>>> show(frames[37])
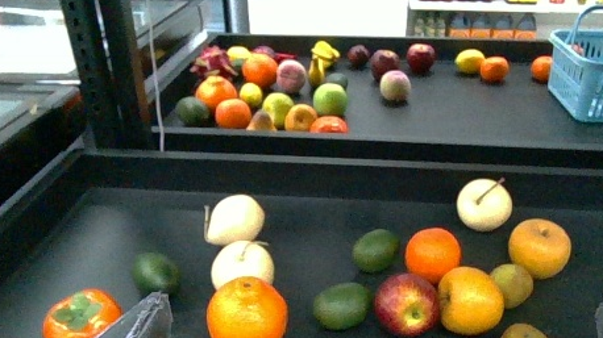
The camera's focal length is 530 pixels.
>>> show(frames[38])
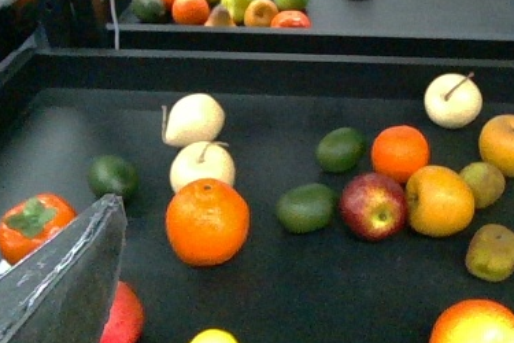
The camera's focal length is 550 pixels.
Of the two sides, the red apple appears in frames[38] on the right.
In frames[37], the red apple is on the right.
